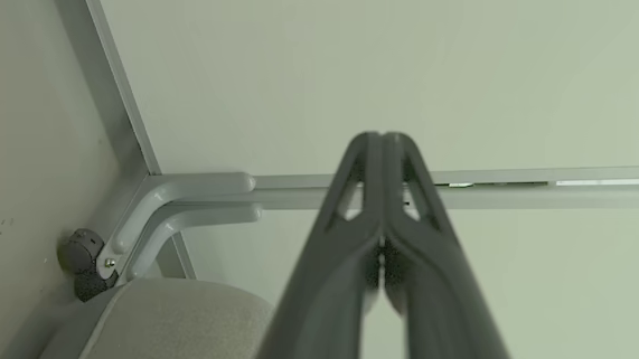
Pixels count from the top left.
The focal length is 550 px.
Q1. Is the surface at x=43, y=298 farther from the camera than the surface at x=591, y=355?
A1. No

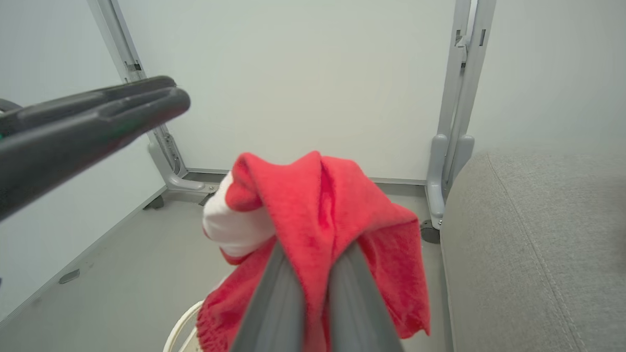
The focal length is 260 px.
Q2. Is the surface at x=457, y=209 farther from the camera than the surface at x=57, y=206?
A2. No

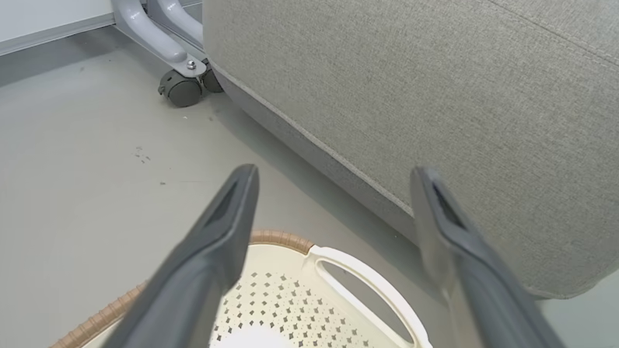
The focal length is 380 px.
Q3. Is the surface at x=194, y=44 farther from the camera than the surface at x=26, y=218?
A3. Yes

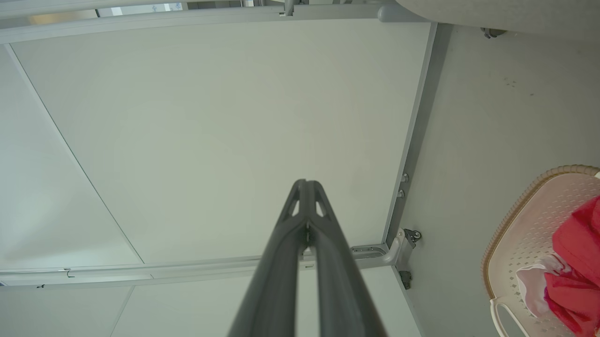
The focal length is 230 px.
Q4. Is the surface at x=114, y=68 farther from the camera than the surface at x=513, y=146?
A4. Yes

